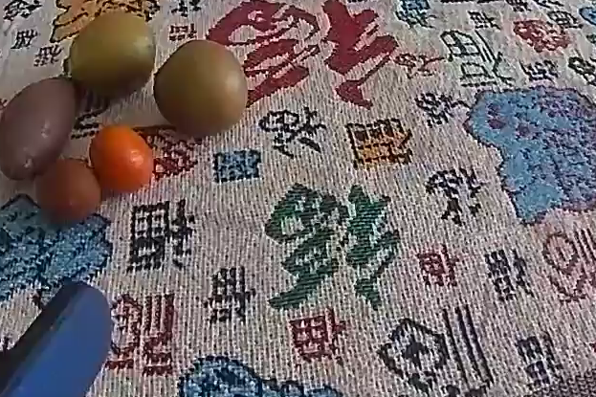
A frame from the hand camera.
What does the brownish fruit at (201, 86) measure across? Give it in millimetres. Reply in plain English. About 47 mm across.
Does the patterned cloth at (360, 294) or the brownish fruit at (201, 86) sit farther from the camera? Reply in plain English. The brownish fruit is deeper.
